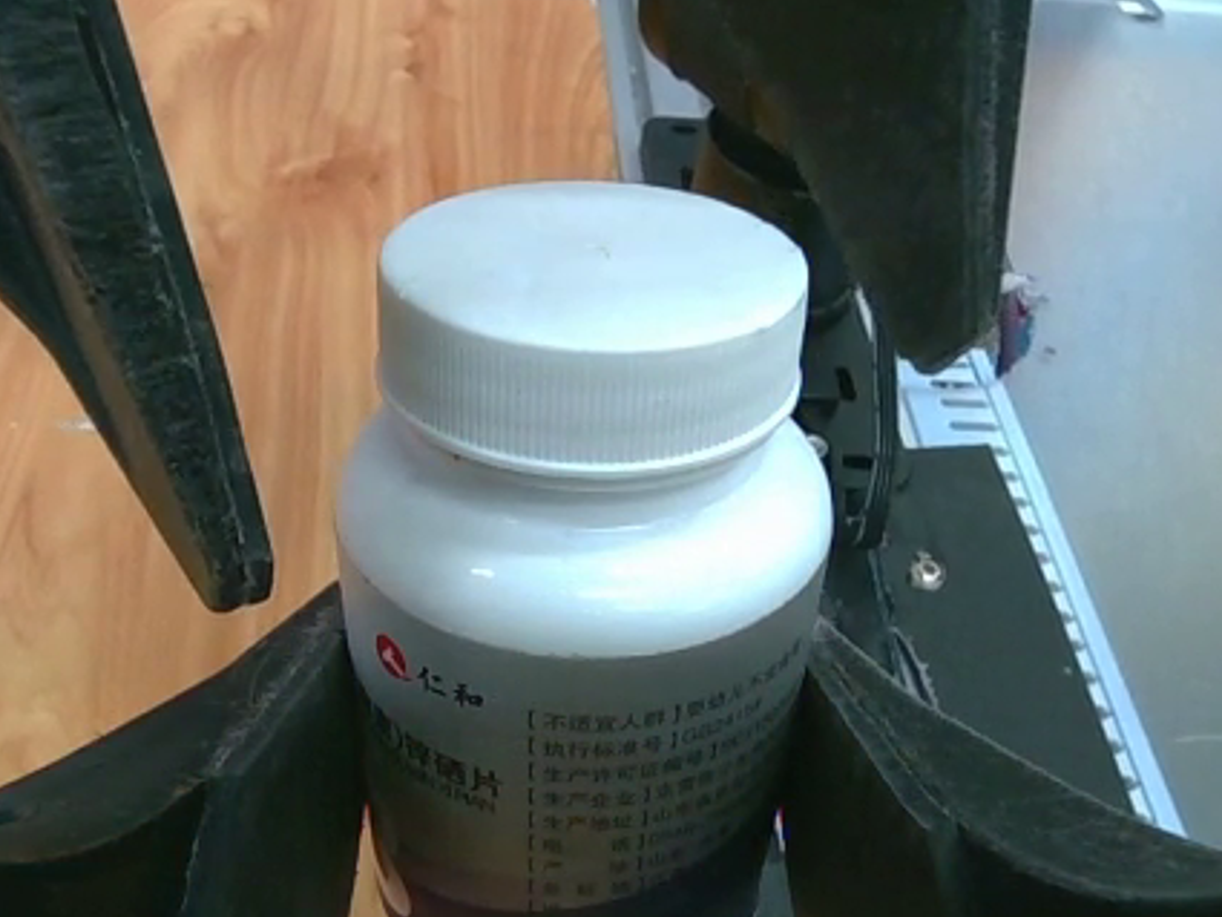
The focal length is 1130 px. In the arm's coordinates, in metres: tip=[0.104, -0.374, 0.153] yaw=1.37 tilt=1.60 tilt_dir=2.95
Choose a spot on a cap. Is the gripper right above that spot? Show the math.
Cap: pixel (576, 329)
Spot straight below the gripper: (578, 621)
Gap right in the image ~ -0.005 m
Gap up in the image ~ -0.019 m, after correcting for the viewing angle (in raw pixels, the point is above the landing spot)
Image right, in the arm's axes = (cos(yaw), sin(yaw)) = (cos(1.37), sin(1.37)) = (0.199, 0.980)
Image up, in the arm's axes = (-sin(yaw), cos(yaw)) = (-0.980, 0.199)
Move = gap right * image right + gap up * image up = -0.005 * (0.199, 0.980) + (-0.019) * (-0.980, 0.199) = (0.018, -0.009) m
New position = tip + move = (0.104, -0.374) + (0.018, -0.009) = (0.122, -0.383) m
Length of the move = sqrt(0.018**2 + (-0.009)**2) = 0.02012 m
Lined up (within 0.02 m)? 0.02012 >= 0.02, so no
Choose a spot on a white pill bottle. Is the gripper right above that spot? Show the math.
White pill bottle: pixel (587, 521)
Spot straight below the gripper: (578, 621)
Gap right in the image ~ -0.003 m
Gap up in the image ~ -0.026 m, after correcting for the viewing angle (in raw pixels, the point is above the landing spot)
Image right, in the arm's axes = (cos(yaw), sin(yaw)) = (cos(1.37), sin(1.37)) = (0.199, 0.980)
Image up, in the arm's axes = (-sin(yaw), cos(yaw)) = (-0.980, 0.199)
Move = gap right * image right + gap up * image up = -0.003 * (0.199, 0.980) + (-0.026) * (-0.980, 0.199) = (0.025, -0.008) m
New position = tip + move = (0.104, -0.374) + (0.025, -0.008) = (0.129, -0.382) m
Length of the move = sqrt(0.025**2 + (-0.008)**2) = 0.026 m
Lined up (within 0.02 m)? 0.026 >= 0.02, so no
